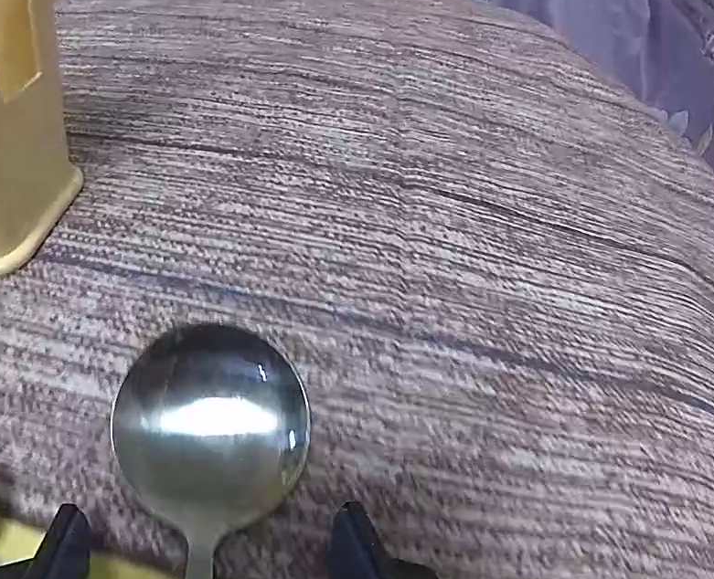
how far away is the spot at pixel (340, 161) from the camera in this shot
Measure in cm.
=> 22.8 centimetres
How far back from the lens is the spot at pixel (406, 335)? Measure in cm.
=> 16.8 centimetres
Hey, which is nearer the camera, the spot at pixel (272, 516) or the spot at pixel (366, 310)?
=> The spot at pixel (272, 516)
What's the z-distance of the spot at pixel (444, 432) from the camera? Measure in cm.
=> 14.7 centimetres
How far is the spot at pixel (399, 436) from where the picture was taken? Measure in cm.
=> 14.3 centimetres
distance from camera to the spot at pixel (260, 185)? Measure in cm.
=> 20.7 centimetres
